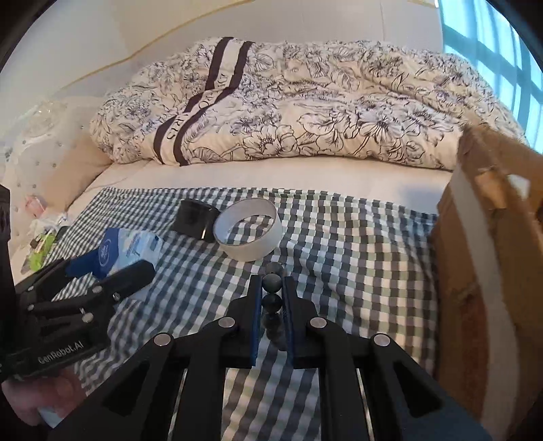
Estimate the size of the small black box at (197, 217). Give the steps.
Actual span ≈ 5.1 cm
Edges: (191, 237), (203, 201)
Span in pixels = √((203 − 191)² + (237 − 201)²) = 38 px
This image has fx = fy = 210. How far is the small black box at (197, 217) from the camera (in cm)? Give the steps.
Distance from the camera = focal length × actual span ÷ span in pixels = 210 × 5.1 ÷ 38 = 28.2 cm
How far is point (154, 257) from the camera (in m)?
0.14
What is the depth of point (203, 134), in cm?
43.2
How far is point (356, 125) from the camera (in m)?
0.31
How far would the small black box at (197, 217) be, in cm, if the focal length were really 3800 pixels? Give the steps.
Distance from the camera = focal length × actual span ÷ span in pixels = 3800 × 5.1 ÷ 38 = 510.0 cm
